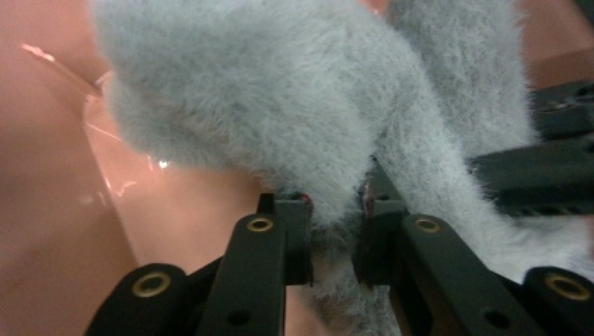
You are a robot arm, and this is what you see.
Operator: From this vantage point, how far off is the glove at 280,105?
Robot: 8.2 cm
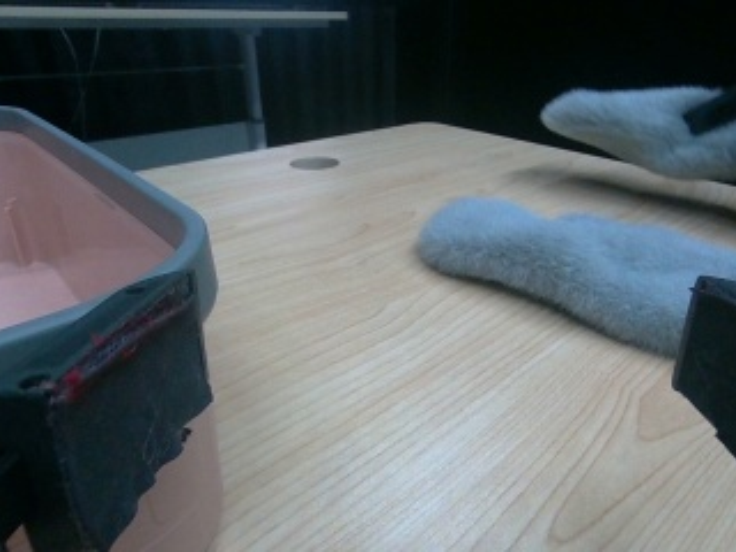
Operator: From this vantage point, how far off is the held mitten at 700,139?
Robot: 34.2 cm
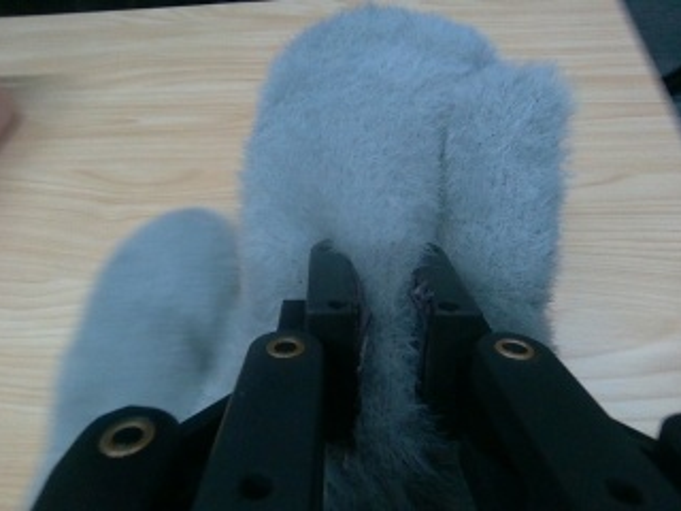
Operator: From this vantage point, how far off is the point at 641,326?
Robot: 22.8 cm
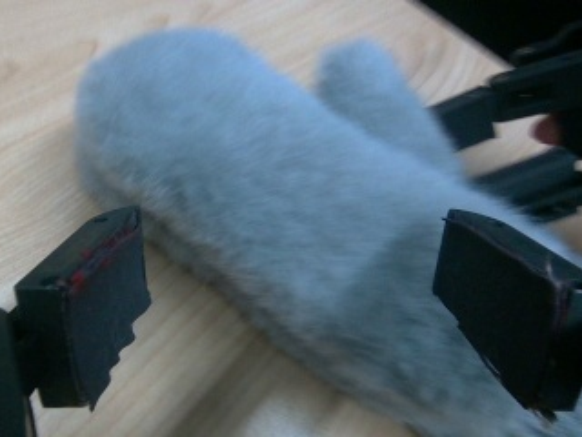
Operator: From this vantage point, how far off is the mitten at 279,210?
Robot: 11.8 cm
